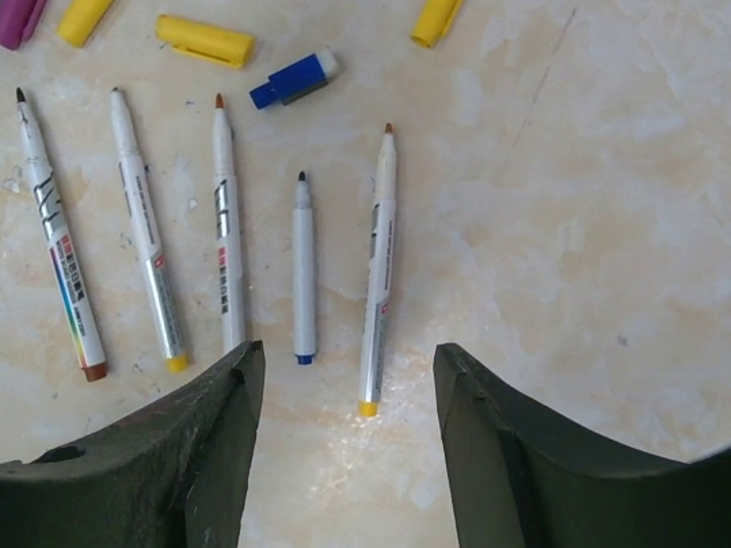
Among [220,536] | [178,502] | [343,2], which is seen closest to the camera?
[178,502]

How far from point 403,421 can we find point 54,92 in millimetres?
221

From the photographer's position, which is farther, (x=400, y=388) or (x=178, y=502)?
(x=400, y=388)

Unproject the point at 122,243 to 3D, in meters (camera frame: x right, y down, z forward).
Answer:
(-0.113, -0.014, 0.246)

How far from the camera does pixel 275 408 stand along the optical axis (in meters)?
0.254

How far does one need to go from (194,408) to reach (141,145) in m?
0.183

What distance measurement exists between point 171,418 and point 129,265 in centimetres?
17.7

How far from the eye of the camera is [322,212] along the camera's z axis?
0.803 feet

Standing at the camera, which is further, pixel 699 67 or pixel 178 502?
pixel 699 67

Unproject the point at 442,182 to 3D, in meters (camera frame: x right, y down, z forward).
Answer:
(0.035, -0.042, 0.244)

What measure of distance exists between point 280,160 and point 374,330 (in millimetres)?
88

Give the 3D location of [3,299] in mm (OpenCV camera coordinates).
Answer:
(-171, 12, 249)

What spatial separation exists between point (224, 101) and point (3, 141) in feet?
0.340

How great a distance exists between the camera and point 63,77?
0.782 ft

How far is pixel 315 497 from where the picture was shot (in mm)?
259

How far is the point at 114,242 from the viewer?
0.807 ft

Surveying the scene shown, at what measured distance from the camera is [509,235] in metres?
0.246

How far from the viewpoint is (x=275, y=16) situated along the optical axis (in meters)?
0.236

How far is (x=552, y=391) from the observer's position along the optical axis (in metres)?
0.254

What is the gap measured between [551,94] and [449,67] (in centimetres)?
4.8

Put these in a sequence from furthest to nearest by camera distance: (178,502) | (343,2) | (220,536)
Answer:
(343,2), (220,536), (178,502)

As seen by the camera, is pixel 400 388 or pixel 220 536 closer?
pixel 220 536

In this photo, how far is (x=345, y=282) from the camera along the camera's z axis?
0.248 m
